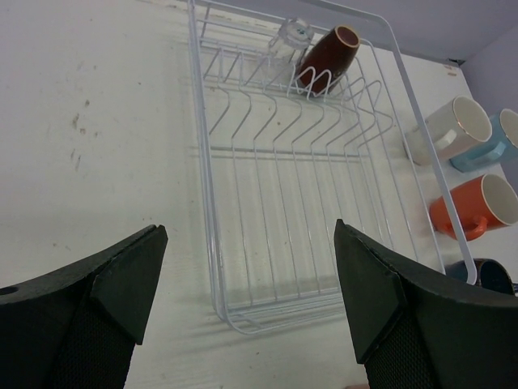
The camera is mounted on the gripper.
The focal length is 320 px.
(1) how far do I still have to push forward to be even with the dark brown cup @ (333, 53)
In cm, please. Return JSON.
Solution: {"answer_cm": 36.3}
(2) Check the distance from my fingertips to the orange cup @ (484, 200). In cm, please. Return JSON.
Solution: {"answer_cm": 43.8}
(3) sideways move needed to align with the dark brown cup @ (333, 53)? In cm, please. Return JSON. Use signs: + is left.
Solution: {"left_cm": -10.9}
